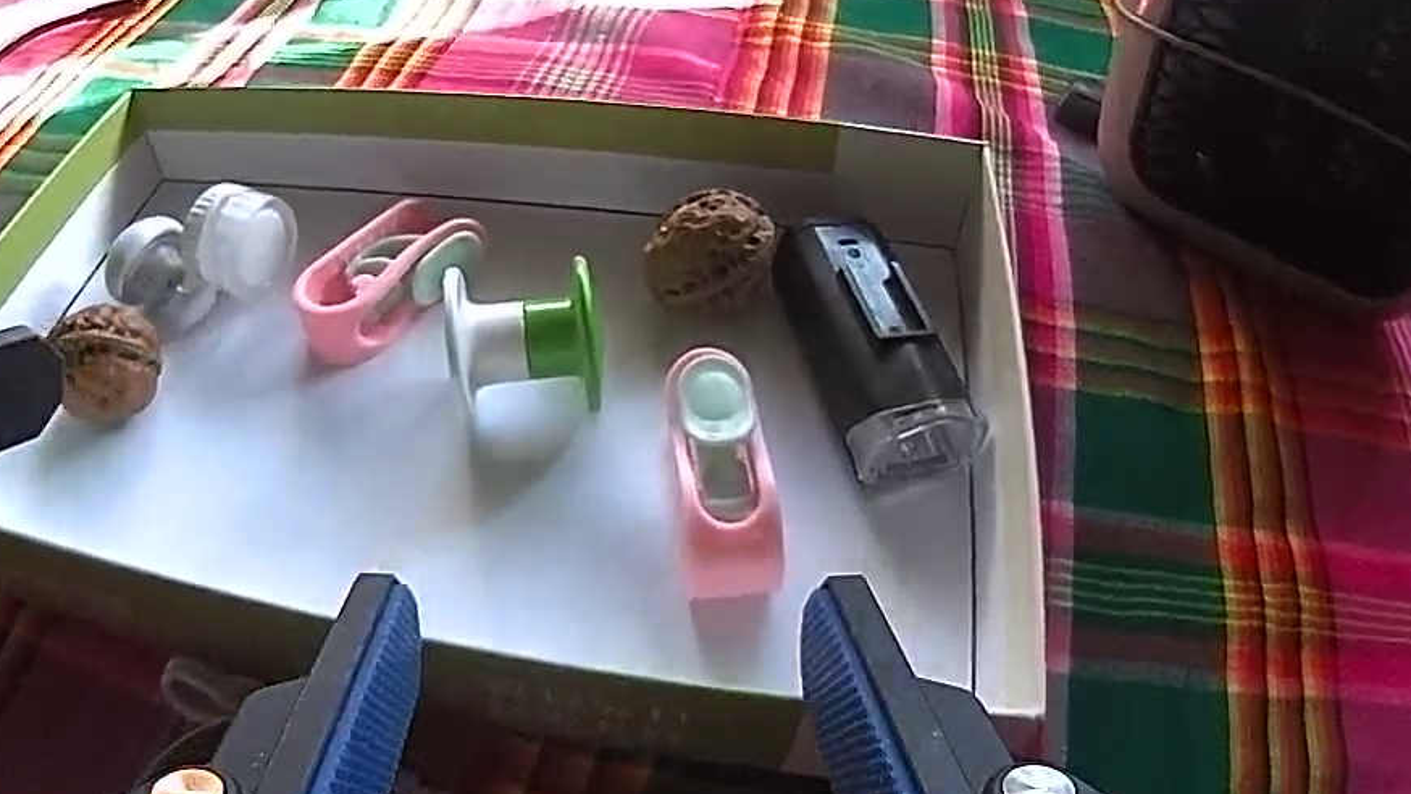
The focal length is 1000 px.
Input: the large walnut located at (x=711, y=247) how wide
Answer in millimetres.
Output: about 27 millimetres
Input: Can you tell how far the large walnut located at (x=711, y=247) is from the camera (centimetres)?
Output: about 21.8 centimetres
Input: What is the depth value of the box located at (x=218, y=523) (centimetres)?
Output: about 20.1 centimetres
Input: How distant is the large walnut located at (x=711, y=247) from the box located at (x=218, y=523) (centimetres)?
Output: about 12.3 centimetres
